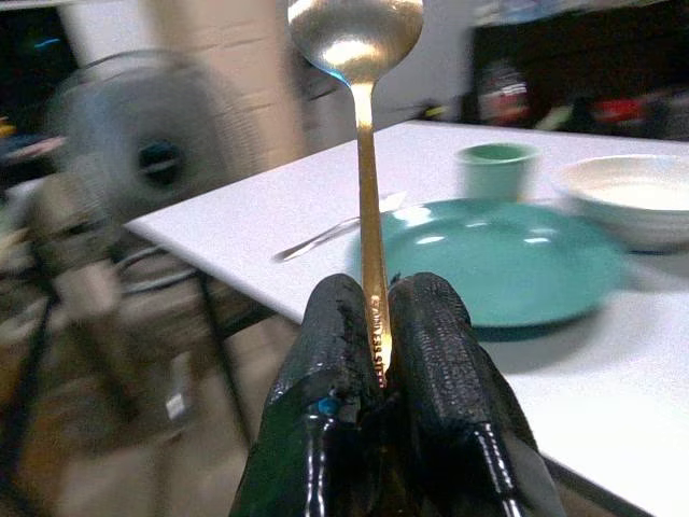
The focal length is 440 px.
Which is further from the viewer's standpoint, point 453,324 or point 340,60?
point 340,60

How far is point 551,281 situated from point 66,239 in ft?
3.071

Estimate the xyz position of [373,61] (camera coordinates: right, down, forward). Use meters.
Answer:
(0.009, -0.061, 0.136)

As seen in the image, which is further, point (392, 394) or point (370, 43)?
point (370, 43)

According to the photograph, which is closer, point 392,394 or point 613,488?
point 392,394

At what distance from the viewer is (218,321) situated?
0.772 metres

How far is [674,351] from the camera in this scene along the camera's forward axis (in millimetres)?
294

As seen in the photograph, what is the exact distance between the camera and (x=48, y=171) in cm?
93.2

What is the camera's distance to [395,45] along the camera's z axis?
0.137 metres

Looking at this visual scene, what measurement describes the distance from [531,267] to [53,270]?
2.834 feet

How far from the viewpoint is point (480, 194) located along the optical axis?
0.469 meters

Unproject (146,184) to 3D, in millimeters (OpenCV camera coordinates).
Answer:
(-442, -160, 962)

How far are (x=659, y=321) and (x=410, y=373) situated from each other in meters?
0.339

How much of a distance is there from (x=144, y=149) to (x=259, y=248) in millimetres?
572

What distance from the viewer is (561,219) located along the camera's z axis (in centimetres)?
40.8

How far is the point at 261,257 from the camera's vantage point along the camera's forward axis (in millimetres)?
494

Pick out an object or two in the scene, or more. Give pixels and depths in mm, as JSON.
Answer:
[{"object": "plate", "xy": [486, 253], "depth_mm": 418}, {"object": "spoon", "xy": [356, 32], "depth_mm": 135}]

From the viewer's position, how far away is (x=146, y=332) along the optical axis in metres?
0.921
